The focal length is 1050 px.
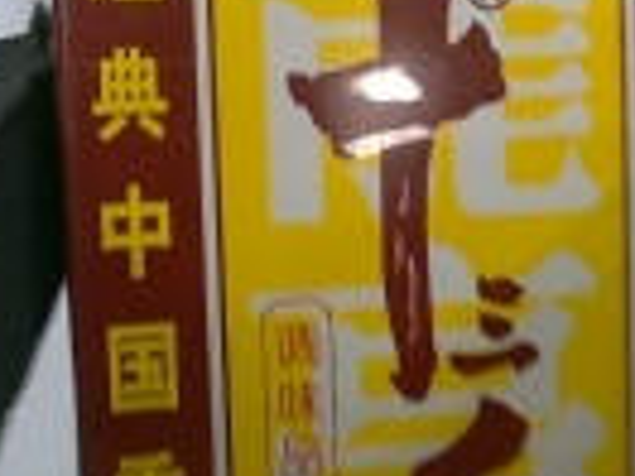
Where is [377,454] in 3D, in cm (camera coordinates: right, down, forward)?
(0.5, 1.7, 8.3)

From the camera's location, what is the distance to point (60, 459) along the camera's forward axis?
0.756ft

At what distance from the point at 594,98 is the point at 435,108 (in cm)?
1.3

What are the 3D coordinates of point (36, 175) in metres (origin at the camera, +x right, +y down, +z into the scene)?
(-0.022, -0.005, 0.081)

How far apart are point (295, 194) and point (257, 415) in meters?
0.02

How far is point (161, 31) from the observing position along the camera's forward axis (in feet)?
0.26

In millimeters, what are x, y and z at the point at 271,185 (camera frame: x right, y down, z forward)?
(-3, -4, 80)

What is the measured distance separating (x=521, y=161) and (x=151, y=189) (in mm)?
29

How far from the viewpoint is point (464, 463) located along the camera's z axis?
0.275ft

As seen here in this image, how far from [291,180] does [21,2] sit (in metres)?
0.31

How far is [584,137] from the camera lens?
0.270 ft

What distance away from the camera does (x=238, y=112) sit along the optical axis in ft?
0.26

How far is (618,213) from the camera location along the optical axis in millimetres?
83

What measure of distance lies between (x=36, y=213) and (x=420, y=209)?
0.03 metres

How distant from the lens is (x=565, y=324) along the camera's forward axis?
0.274 feet

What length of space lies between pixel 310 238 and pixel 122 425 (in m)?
0.02

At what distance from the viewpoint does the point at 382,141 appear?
0.265ft

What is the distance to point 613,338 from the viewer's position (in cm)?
8.4
